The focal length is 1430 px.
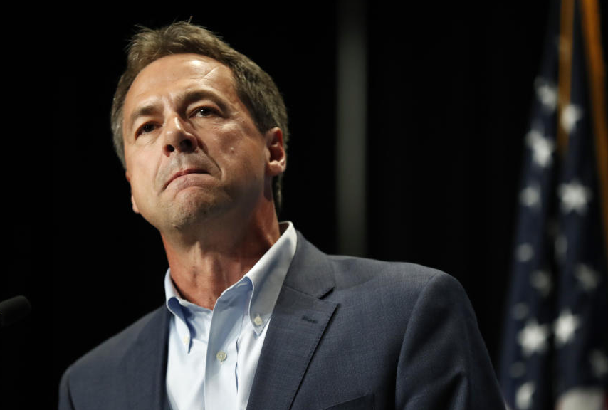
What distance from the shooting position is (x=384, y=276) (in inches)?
129

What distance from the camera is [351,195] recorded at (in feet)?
24.2

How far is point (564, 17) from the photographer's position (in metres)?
6.14

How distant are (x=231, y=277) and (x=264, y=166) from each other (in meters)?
0.35

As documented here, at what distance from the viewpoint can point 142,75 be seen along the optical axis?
374 cm

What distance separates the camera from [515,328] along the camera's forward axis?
5.94 meters

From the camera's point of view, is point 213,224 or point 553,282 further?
point 553,282

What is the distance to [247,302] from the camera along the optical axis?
3343mm

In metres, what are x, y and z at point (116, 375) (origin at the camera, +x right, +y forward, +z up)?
(-0.48, 3.64, -0.43)

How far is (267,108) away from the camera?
12.9 feet

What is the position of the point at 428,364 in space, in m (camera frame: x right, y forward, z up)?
(0.25, 2.86, -0.32)

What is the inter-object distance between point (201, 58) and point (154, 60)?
16 centimetres

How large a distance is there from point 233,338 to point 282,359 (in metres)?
0.27

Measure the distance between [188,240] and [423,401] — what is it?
0.94 meters

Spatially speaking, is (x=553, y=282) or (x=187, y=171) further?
(x=553, y=282)

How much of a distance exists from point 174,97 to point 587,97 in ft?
9.42

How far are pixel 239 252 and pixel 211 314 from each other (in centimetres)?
18

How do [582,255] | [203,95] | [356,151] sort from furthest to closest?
1. [356,151]
2. [582,255]
3. [203,95]

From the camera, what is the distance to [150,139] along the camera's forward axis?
354cm

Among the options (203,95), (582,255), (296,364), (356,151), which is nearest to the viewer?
(296,364)

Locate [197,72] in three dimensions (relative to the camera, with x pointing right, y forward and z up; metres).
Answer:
(-0.27, 3.65, 0.34)

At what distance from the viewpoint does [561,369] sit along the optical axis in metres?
5.59

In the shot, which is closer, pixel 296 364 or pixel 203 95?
pixel 296 364
